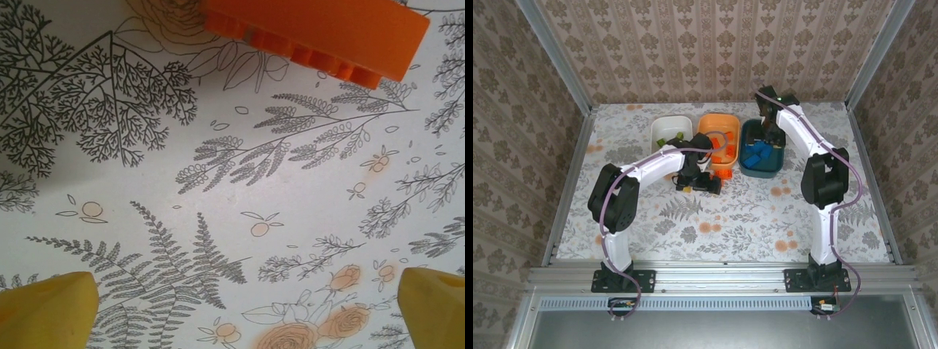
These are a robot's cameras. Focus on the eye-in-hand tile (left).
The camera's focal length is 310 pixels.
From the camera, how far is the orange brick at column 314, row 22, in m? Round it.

Its depth is about 0.08 m.

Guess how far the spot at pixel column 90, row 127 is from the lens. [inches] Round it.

It's roughly 4 in from the lens.

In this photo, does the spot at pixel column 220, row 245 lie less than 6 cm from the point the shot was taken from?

No.

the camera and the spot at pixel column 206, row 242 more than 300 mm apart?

No.

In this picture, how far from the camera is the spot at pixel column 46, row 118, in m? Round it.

0.11 m or so.

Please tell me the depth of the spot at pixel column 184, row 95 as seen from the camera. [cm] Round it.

Roughly 11 cm from the viewpoint.

